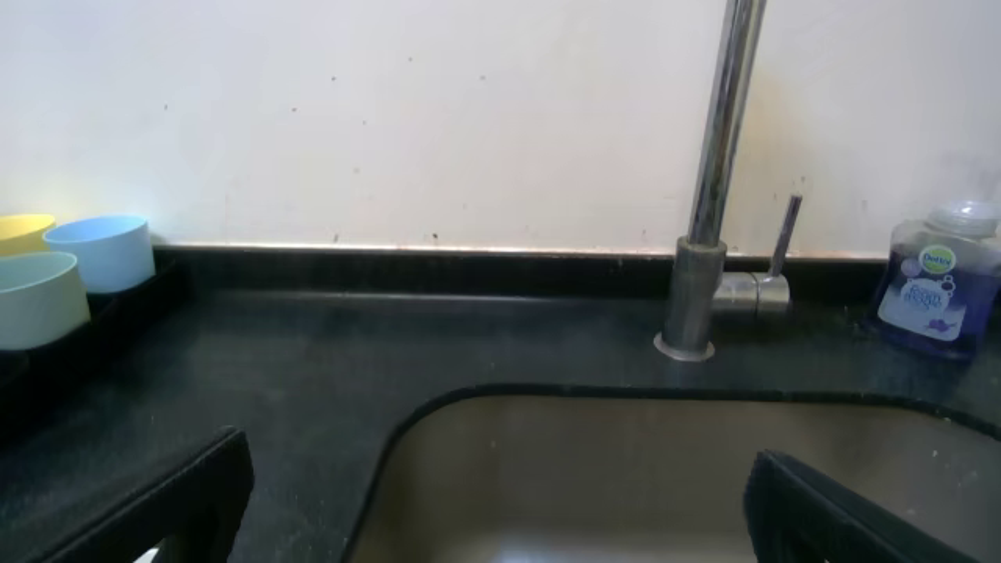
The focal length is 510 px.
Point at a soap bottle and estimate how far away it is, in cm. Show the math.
Location: (932, 302)
Endpoints: (918, 350), (964, 200)
Span in pixels = √((964 − 918)² + (350 − 200)²) = 157 px
Real span ≈ 12.7 cm
Depth = focal length × real span ÷ span in pixels = 510 × 12.7 ÷ 157 = 41.3 cm
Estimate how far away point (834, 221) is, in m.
0.49
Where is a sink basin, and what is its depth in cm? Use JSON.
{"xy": [526, 477], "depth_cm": 38.8}
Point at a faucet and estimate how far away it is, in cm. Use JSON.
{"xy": [707, 290], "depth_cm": 39.5}
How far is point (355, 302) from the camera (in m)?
0.50
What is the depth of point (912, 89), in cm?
44.4
